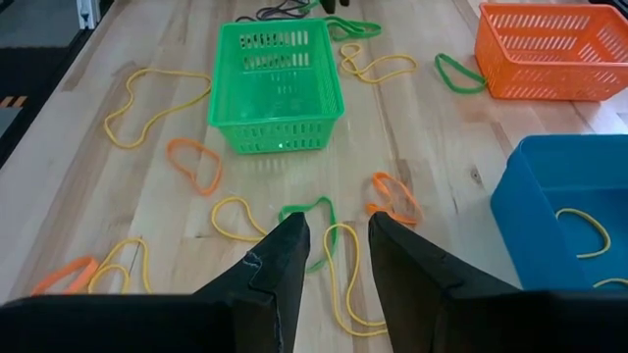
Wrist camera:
<question>am I lined up on the green basket located at column 276, row 106 to within 4cm
True or false?</question>
<answer>false</answer>
<question>Across and up/down, how far is the orange basket located at column 552, row 47 from where the TCP is pointing? Give it in centimetres. Tell me briefly.</question>
<answer>Approximately 28.9cm to the right and 6.5cm up.</answer>
<question>What's the range from the camera to the blue basket located at column 565, row 172? Give it in centimetres. Tell me briefly.</question>
<answer>26.6cm, roughly.</answer>
